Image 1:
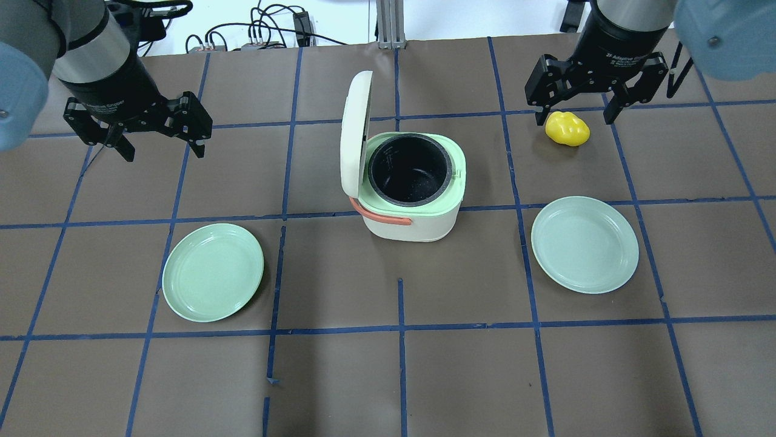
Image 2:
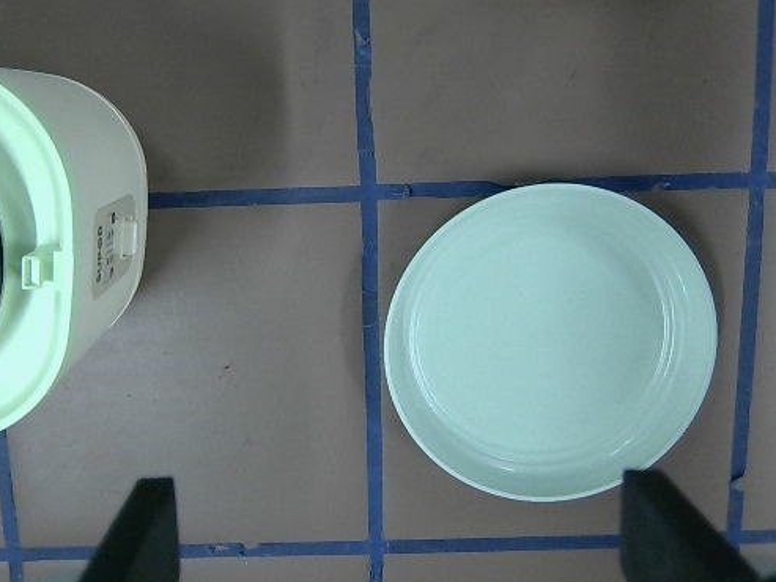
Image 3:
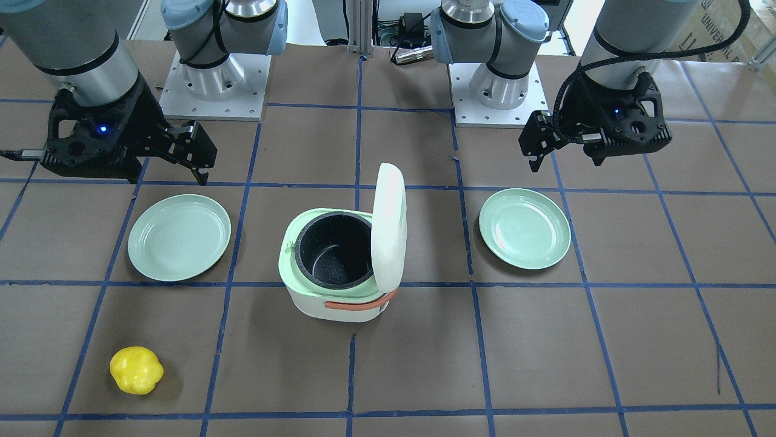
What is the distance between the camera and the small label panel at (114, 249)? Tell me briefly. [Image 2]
Its depth is about 0.35 metres.
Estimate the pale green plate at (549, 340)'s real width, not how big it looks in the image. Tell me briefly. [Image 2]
Around 0.20 metres, I'd say.
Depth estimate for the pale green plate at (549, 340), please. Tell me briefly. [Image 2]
Maybe 0.46 metres.
